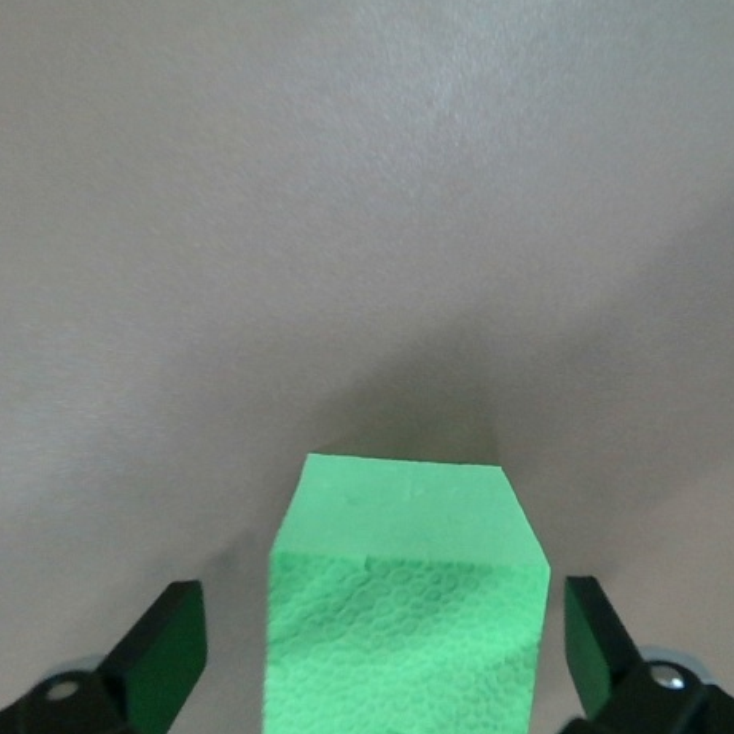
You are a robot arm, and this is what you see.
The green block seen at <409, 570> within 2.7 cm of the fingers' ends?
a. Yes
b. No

b

